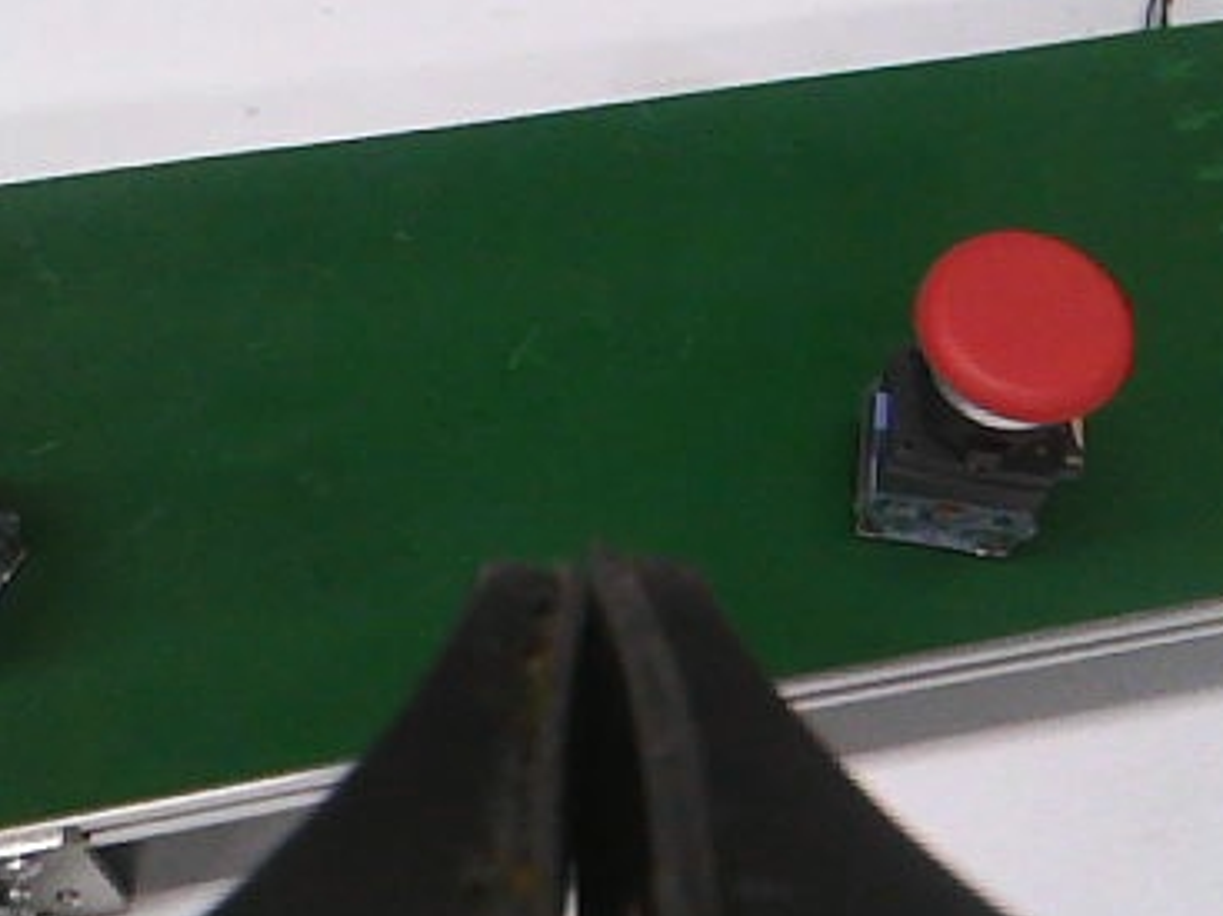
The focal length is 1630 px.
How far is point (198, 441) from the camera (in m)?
0.35
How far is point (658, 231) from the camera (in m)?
0.38
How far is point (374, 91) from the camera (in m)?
0.48
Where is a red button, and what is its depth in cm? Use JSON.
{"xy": [1028, 328], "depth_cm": 29.5}
